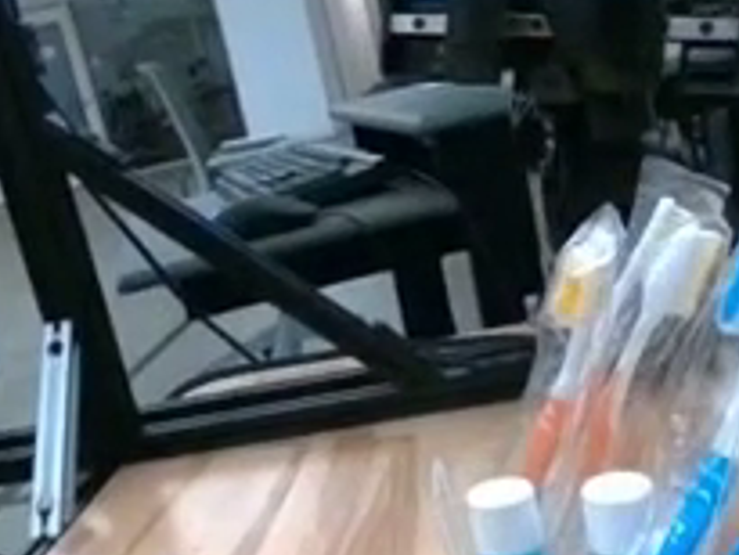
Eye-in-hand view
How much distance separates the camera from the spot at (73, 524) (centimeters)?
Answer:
Approximately 71.7 centimeters
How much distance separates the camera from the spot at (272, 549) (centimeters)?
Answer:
Approximately 61.3 centimeters
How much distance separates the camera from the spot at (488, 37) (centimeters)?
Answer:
Approximately 57.7 centimeters
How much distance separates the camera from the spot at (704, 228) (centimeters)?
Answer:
Approximately 37.7 centimeters
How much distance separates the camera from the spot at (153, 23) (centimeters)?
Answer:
Approximately 521.5 centimeters
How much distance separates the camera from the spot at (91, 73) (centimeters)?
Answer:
Approximately 520.1 centimeters
